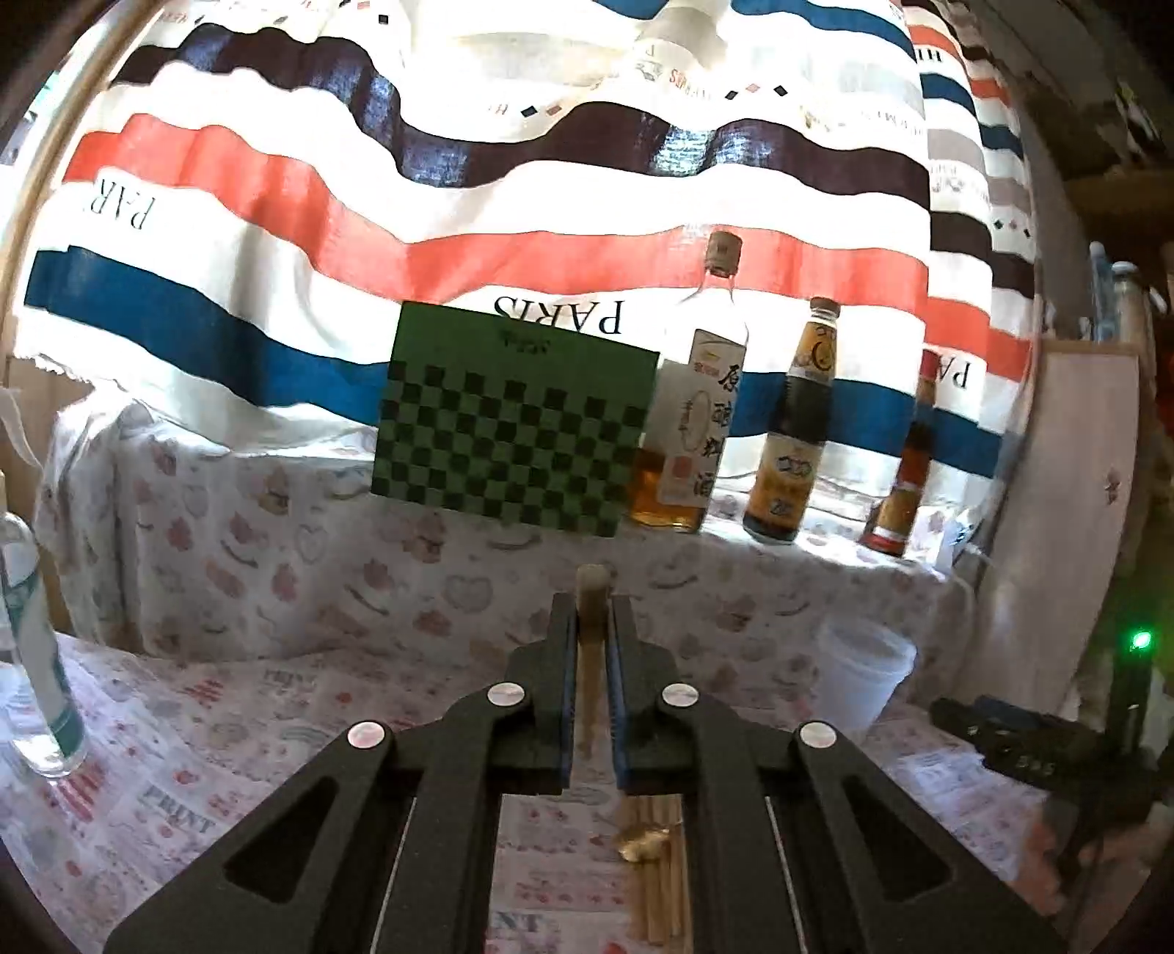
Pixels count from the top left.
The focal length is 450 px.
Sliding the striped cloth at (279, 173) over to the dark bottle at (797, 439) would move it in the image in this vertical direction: down.
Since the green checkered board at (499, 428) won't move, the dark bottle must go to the left in the image to meet it.
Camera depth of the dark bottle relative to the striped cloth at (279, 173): farther.
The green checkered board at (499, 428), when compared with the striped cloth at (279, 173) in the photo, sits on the right.
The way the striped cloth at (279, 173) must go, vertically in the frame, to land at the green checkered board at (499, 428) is down.
